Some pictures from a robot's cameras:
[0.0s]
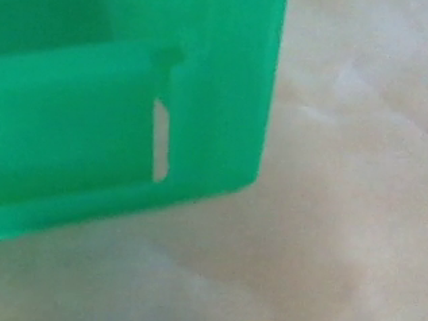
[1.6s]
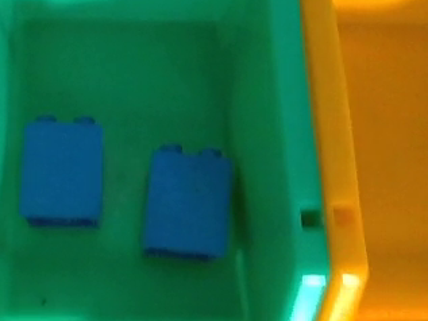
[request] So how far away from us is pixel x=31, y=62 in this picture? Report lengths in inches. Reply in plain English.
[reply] The camera is 9.6 inches from pixel x=31, y=62.
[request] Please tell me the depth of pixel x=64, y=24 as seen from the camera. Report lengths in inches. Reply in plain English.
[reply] Roughly 9.9 inches from the viewpoint.
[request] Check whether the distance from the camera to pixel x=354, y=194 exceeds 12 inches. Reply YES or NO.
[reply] NO
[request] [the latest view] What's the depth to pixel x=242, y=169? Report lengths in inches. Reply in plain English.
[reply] 8.7 inches or so.
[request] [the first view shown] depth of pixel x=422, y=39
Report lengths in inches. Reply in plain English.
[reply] Somewhere near 5.3 inches.
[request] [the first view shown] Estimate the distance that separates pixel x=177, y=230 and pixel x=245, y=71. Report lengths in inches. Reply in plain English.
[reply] approx 2.1 inches
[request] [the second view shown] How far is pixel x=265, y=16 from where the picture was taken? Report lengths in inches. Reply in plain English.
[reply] Around 7.6 inches.
